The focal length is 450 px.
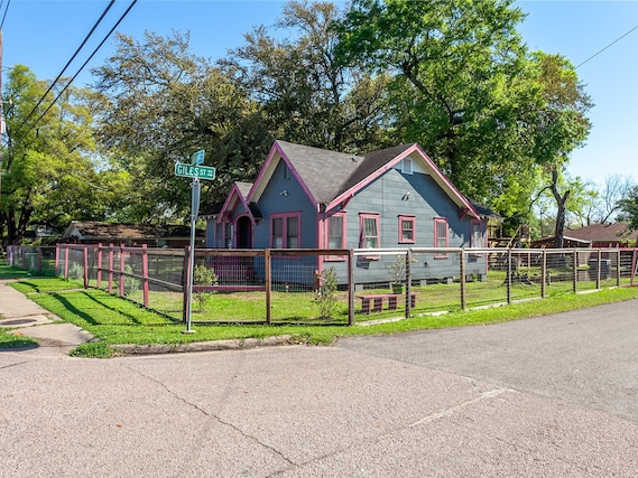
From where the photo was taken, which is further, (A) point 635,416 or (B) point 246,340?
(B) point 246,340

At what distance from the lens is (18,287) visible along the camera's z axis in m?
15.3

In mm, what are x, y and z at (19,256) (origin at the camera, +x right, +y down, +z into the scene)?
(-17384, 1045, 25701)

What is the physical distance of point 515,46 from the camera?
25.4 meters

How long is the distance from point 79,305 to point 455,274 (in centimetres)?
1482

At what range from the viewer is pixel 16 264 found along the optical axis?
26.5 meters

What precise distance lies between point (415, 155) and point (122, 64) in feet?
67.4

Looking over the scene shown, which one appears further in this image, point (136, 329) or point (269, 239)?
point (269, 239)

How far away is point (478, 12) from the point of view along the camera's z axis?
81.0ft

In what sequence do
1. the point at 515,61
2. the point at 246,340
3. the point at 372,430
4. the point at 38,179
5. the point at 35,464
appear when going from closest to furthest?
the point at 35,464, the point at 372,430, the point at 246,340, the point at 515,61, the point at 38,179

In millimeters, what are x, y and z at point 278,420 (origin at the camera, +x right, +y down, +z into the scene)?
(-391, 1759, 4326)

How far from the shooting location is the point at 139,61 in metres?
28.7

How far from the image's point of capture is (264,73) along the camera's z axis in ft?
97.6

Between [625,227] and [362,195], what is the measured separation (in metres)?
50.2

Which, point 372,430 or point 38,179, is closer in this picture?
point 372,430

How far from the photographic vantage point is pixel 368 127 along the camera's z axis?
1296 inches

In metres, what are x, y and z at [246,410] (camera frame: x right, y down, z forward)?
(-0.75, 1.77, 4.60)

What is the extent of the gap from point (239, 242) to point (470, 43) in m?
17.2

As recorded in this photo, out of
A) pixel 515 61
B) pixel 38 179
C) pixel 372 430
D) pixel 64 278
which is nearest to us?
pixel 372 430

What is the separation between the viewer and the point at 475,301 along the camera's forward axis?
1254 centimetres

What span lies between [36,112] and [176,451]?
133 ft

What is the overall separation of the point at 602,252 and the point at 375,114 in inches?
733

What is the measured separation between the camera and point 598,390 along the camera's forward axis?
5320mm
